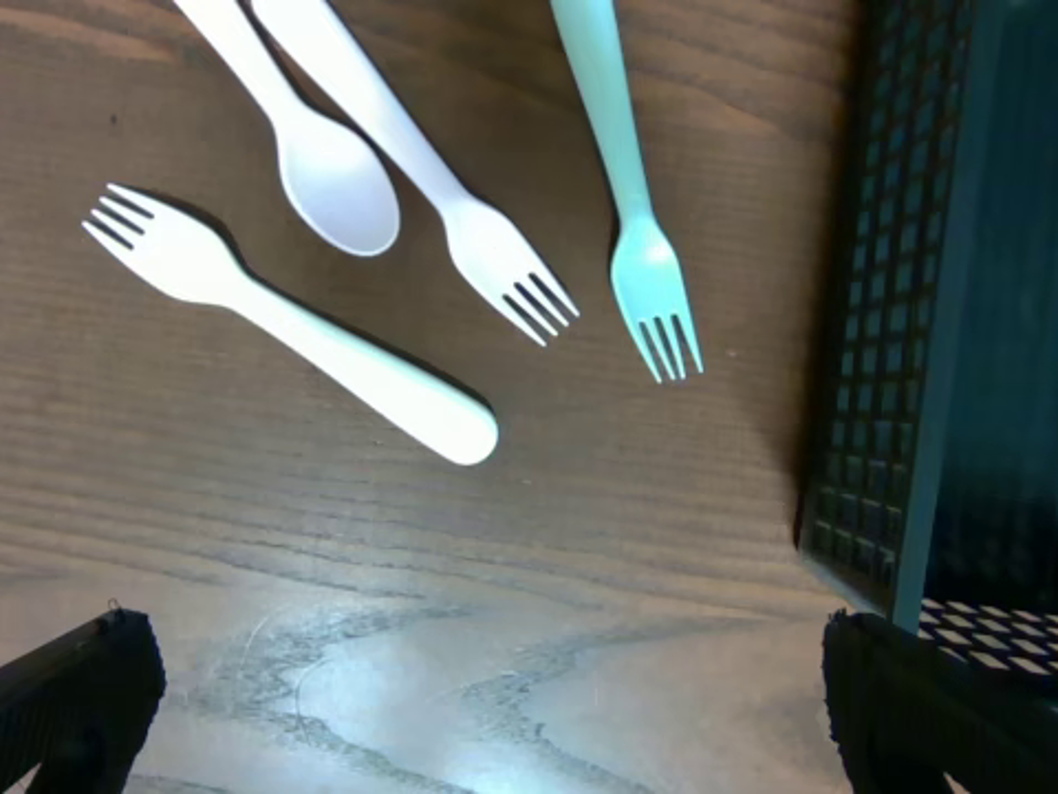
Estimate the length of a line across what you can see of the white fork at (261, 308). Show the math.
Real span ~ 15.8 cm
Endpoints: (100, 205), (488, 454)
Apparent span = sqrt((488 - 100)**2 + (454 - 205)**2) = 461 px
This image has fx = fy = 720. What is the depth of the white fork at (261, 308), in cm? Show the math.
Distance from the camera = focal length * real span / apparent span = 720 * 15.8 / 461 = 24.7 cm
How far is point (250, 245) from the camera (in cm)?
24.9
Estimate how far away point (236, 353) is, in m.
0.248
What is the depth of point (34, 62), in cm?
24.1
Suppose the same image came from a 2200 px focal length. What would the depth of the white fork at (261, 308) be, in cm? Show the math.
Distance from the camera = focal length * real span / apparent span = 2200 * 15.8 / 461 = 75.4 cm
